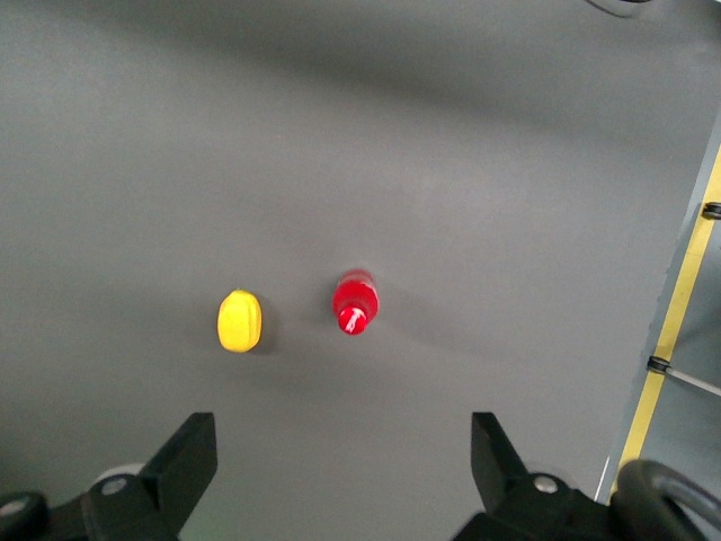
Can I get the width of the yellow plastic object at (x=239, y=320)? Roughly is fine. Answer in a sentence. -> Side to side, the width of the yellow plastic object at (x=239, y=320) is about 52 mm.
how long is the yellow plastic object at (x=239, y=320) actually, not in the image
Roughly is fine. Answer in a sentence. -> The overall length of the yellow plastic object at (x=239, y=320) works out to 78 mm.
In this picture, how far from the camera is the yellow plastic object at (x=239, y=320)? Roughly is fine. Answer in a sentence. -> The picture puts the yellow plastic object at (x=239, y=320) at a depth of 536 mm.
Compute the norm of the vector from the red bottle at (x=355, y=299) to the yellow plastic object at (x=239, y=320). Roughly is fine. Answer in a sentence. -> The actual distance between the red bottle at (x=355, y=299) and the yellow plastic object at (x=239, y=320) is close to 185 mm.
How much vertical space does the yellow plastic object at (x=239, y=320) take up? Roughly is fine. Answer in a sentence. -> In this pose, the height of the yellow plastic object at (x=239, y=320) is 41 mm.
